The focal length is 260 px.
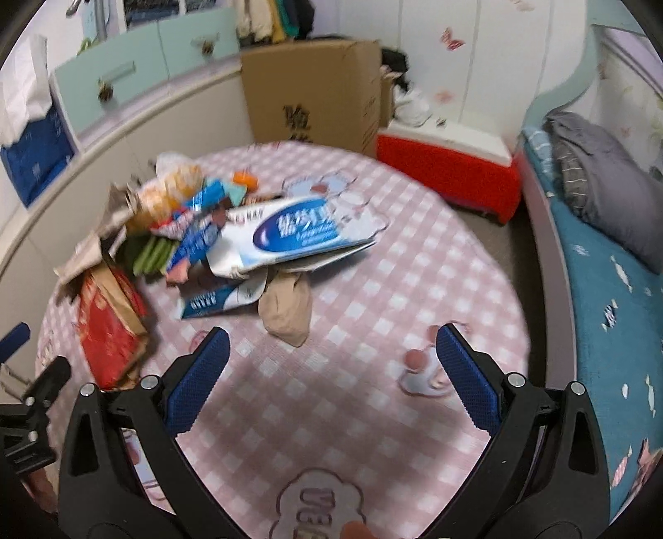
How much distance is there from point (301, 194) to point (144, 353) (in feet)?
0.75

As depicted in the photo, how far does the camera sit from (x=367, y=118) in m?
0.84

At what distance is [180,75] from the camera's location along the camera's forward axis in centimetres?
60.1

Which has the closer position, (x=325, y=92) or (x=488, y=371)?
(x=488, y=371)

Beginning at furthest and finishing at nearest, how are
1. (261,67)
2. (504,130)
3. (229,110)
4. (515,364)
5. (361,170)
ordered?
(504,130) → (229,110) → (261,67) → (361,170) → (515,364)

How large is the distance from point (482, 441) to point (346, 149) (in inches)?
36.19

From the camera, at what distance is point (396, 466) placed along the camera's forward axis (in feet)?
0.38

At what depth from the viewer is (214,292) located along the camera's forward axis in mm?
172

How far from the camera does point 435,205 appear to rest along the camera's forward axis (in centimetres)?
25.7

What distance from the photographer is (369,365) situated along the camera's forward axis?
0.16 meters

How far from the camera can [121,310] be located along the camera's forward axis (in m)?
0.14

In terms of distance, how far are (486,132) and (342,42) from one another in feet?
3.27

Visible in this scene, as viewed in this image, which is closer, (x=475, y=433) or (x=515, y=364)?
(x=475, y=433)

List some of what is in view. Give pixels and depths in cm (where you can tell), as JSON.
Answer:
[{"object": "large blue-white package", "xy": [290, 236], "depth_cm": 20.4}, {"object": "tan wad", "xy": [286, 311], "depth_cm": 16.0}, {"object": "red bag", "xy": [112, 332]}]

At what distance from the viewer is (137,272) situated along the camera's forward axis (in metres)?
0.19

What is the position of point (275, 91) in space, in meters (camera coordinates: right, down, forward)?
(-0.205, -0.585, 0.758)

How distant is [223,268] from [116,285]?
99 mm

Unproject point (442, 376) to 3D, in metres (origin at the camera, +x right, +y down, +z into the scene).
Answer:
(0.075, 0.083, 0.150)
